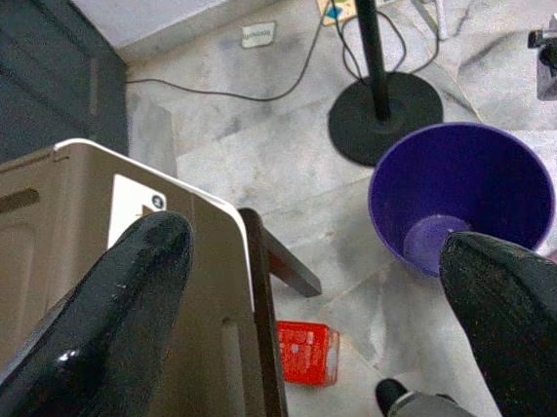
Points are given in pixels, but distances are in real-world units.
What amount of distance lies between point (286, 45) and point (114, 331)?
1245 millimetres

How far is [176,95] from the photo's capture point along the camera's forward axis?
1.244 meters

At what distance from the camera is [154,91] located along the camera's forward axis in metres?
1.276

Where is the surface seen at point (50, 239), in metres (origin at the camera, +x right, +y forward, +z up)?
(-0.157, 0.276, -0.021)

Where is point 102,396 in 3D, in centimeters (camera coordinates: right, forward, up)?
(-2.7, 6.1, -2.9)

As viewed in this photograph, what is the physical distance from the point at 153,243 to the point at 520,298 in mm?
69

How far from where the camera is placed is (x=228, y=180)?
1070mm

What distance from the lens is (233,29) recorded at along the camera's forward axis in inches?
50.49

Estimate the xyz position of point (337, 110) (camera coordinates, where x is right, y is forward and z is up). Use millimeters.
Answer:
(151, 1028, 253)

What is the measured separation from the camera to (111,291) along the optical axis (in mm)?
65

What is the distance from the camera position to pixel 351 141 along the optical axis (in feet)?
3.235

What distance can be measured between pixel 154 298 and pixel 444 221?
858mm

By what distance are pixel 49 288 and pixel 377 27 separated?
0.730 m

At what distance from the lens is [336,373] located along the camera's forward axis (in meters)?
0.808

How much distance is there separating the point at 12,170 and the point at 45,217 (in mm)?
56

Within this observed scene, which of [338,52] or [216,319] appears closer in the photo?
[216,319]

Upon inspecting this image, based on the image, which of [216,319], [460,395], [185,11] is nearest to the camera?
[216,319]

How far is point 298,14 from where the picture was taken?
1231mm

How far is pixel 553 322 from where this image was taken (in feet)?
0.201

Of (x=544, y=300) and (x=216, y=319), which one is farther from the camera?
(x=216, y=319)

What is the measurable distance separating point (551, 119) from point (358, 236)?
0.513m

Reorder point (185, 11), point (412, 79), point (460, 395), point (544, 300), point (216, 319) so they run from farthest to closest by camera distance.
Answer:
point (185, 11) > point (412, 79) > point (460, 395) > point (216, 319) > point (544, 300)

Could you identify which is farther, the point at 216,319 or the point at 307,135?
the point at 307,135
